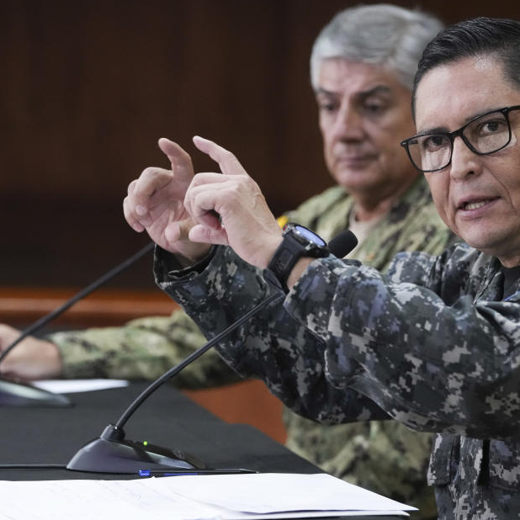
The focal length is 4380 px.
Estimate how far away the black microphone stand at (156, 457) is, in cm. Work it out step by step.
Edges: (84, 471), (277, 294)
Real size across the view ≈ 25.2 cm
Size in pixels = √((277 - 84)² + (471 - 294)²) = 262 px
Distance = focal length · real size / size in pixels = 4380 · 25.2 / 262 = 421.3 cm
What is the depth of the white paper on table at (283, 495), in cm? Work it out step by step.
Edges: (153, 480), (413, 510)
Real size across the view ≈ 24.6 cm
Size in pixels = √((413 - 153)² + (510 - 480)²) = 262 px
Distance = focal length · real size / size in pixels = 4380 · 24.6 / 262 = 411.3 cm
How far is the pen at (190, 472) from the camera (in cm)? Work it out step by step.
Edges: (137, 474), (256, 471)
Real size across the view ≈ 11.4 cm
Size in pixels = √((256 - 137)² + (474 - 471)²) = 119 px
Distance = focal length · real size / size in pixels = 4380 · 11.4 / 119 = 419.6 cm
